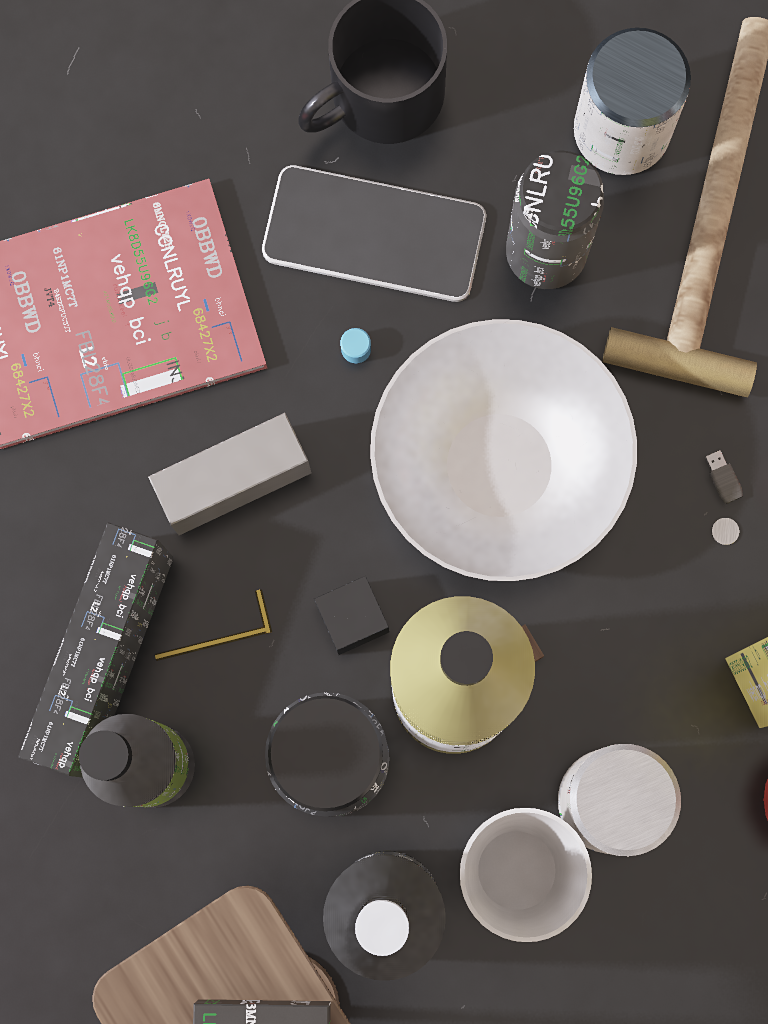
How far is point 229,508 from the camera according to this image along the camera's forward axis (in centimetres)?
139.7

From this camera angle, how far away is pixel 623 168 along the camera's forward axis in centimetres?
142.8

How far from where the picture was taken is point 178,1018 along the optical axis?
3.486 feet

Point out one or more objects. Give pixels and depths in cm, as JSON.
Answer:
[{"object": "block", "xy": [230, 474], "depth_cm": 136.2}, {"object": "cup", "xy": [525, 875], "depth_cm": 136.1}]

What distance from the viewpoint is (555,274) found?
138.9cm

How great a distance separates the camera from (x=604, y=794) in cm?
126.5

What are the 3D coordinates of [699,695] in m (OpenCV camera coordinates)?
(0.229, 0.133, 1.384)

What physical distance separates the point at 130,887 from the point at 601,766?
35.6 centimetres

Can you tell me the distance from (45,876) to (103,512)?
0.877 ft

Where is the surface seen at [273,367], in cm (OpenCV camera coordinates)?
(-8.3, -10.8, 142.7)

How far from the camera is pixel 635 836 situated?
126.1 cm

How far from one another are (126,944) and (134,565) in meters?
0.277

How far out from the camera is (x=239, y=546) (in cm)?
140.6

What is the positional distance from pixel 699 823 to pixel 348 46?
63.4 cm

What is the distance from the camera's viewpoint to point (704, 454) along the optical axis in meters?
1.413
